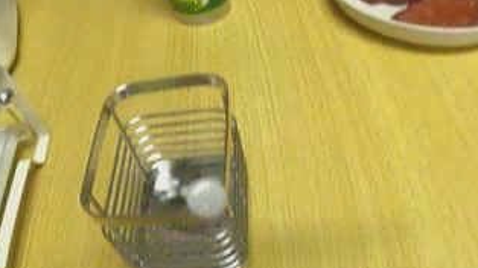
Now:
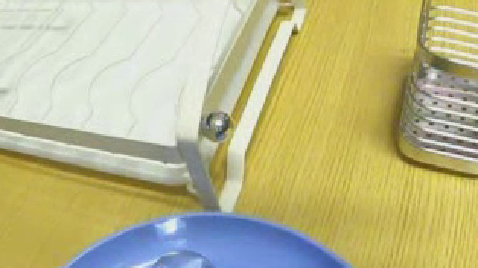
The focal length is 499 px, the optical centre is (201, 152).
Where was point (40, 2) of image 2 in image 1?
out of view
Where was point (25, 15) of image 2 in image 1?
out of view
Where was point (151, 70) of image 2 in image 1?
out of view
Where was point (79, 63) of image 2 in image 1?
out of view
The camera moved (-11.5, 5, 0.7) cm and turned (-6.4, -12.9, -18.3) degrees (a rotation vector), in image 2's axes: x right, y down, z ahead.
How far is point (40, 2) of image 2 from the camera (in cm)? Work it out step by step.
Same point in image 1: out of view, so can't triangulate
Depth by eye ≈ 52.5 cm
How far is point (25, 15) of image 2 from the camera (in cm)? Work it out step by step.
Same point in image 1: out of view, so can't triangulate
Depth by eye ≈ 51.2 cm
